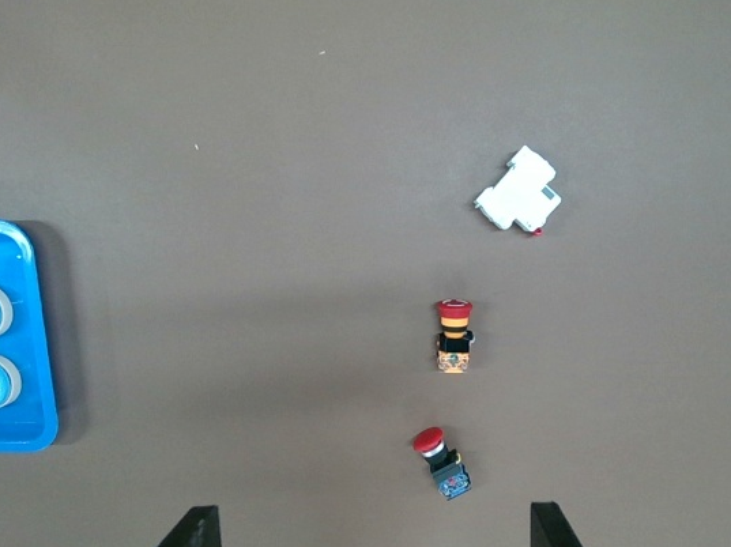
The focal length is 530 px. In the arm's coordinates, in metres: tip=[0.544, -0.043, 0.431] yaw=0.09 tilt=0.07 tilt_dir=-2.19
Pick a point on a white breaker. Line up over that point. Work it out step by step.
White breaker: at (519, 193)
Where the gripper would land: (415, 309)
Gap right in the picture ≈ 0.106 m
Gap up in the picture ≈ 0.123 m
Picture right, in the arm's axes = (cos(yaw), sin(yaw)) = (cos(0.09), sin(0.09)) = (0.996, 0.090)
Picture up, in the arm's axes = (-sin(yaw), cos(yaw)) = (-0.090, 0.996)
Move = gap right × picture right + gap up × picture up = 0.106 × (0.996, 0.090) + 0.123 × (-0.090, 0.996) = (0.095, 0.132) m
New position = tip + move = (0.544, -0.043) + (0.095, 0.132) = (0.639, 0.089) m
Length of the move = √(0.095² + 0.132²) = 0.163 m
Already lined up (within 0.02 m)? 0.163 ≥ 0.02, so no
